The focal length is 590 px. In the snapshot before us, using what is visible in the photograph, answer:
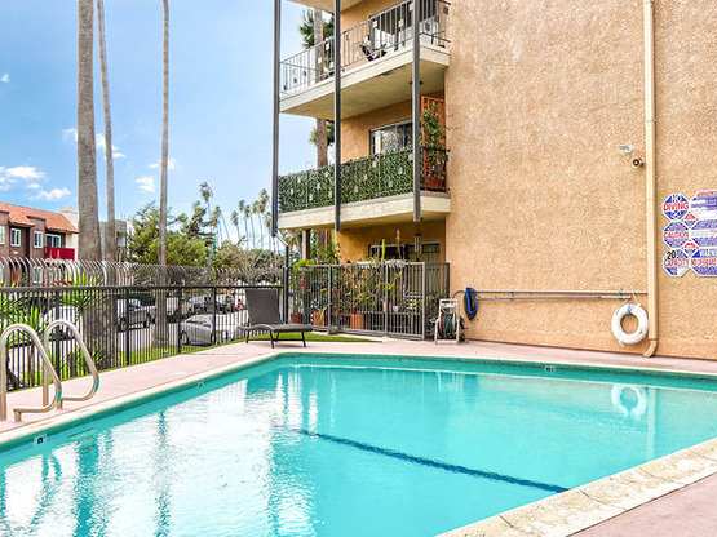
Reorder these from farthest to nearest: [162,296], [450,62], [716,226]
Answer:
[450,62], [162,296], [716,226]

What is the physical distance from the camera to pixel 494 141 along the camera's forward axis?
1298 centimetres

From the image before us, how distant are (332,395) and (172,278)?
5.13 meters

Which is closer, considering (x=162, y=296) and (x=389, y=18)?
(x=162, y=296)

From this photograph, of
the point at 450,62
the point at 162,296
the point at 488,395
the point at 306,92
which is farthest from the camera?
the point at 306,92

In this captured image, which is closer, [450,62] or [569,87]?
[569,87]

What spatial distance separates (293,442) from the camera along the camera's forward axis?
5.97 m

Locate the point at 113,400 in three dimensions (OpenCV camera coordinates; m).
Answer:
(-2.84, 1.53, 6.89)

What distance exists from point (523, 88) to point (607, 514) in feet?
34.9

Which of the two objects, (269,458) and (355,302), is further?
(355,302)

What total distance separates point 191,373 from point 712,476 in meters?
6.92

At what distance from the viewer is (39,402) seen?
682cm

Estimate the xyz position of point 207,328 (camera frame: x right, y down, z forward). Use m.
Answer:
(-3.48, 1.38, 13.67)

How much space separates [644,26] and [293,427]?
9228 mm

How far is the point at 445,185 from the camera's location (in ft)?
46.2

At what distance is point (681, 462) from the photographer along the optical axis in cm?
435

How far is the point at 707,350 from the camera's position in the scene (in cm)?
968

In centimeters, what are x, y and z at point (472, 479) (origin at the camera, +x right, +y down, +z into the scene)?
(93, 173, 482)

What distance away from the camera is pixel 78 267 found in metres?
9.22

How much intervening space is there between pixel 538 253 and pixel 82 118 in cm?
1061

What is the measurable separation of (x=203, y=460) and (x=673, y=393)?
6.24 m

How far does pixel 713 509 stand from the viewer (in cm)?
346

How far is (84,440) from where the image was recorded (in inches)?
231
